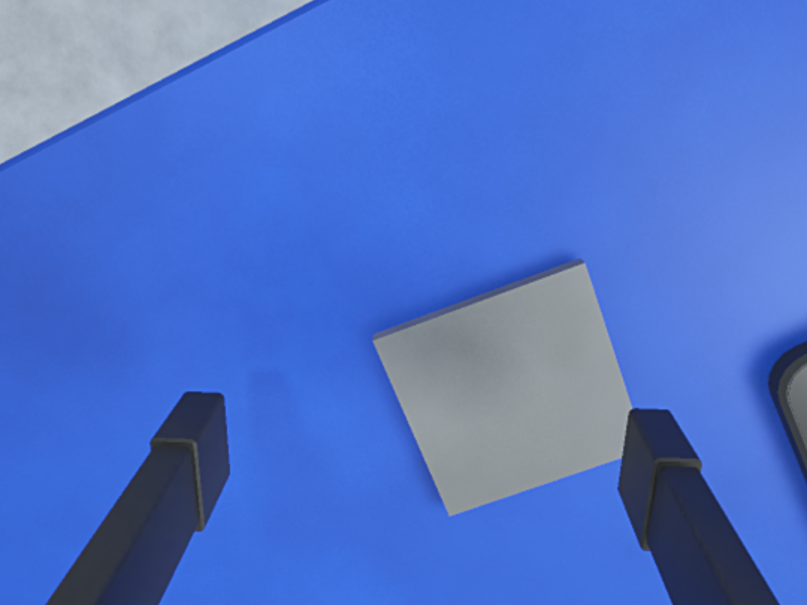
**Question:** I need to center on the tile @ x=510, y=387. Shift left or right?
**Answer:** Right

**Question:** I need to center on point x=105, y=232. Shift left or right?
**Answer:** Left

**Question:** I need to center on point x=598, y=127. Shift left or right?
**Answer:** Right

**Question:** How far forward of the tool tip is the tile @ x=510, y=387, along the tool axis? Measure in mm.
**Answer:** 31 mm

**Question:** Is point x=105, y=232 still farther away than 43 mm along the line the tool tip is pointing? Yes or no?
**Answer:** No

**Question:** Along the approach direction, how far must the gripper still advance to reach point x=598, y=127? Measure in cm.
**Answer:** 4.0 cm

